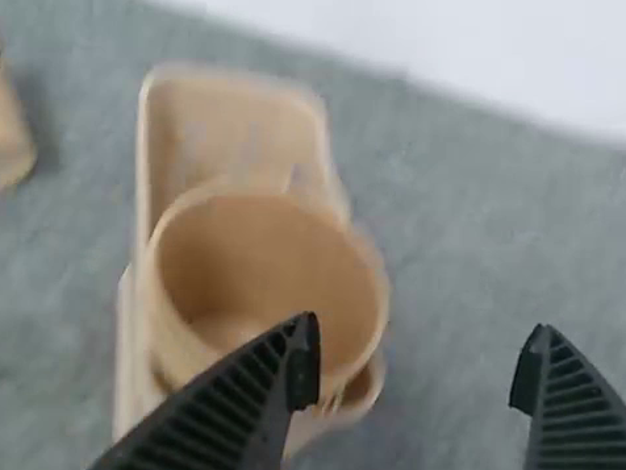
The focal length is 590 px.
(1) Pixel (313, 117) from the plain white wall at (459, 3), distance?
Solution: 0.307 metres
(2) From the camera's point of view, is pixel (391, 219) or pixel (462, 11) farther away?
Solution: pixel (462, 11)
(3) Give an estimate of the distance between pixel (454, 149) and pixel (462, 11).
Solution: 0.122 metres
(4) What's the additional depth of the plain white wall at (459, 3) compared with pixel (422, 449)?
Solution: 0.157 metres
